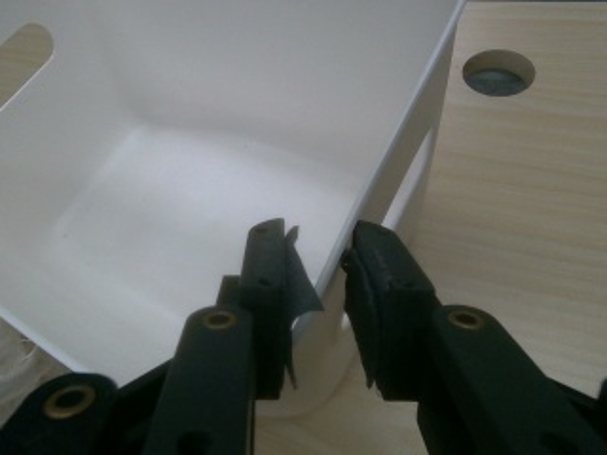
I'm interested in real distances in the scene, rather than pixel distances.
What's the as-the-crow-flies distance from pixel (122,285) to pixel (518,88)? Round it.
around 32 centimeters

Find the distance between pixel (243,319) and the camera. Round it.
around 7 centimeters

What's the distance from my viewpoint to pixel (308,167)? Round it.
around 28 centimeters

